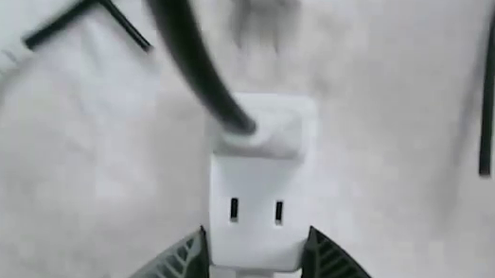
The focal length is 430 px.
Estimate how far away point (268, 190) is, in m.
0.114
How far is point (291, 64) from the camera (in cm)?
14.9
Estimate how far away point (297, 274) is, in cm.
16.1
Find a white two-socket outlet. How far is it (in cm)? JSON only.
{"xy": [260, 171], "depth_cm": 11.3}
